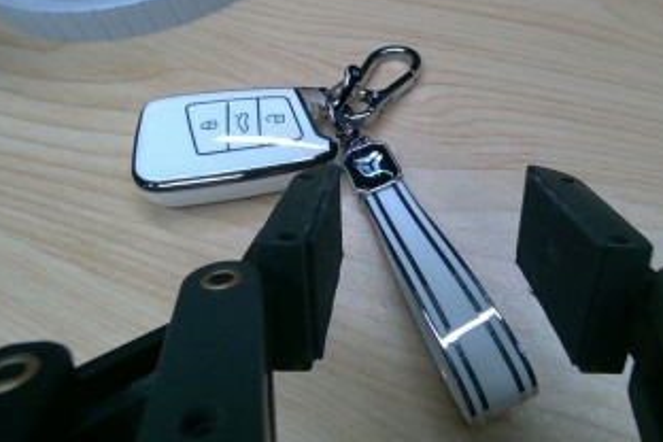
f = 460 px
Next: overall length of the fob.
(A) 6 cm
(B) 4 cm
(A)
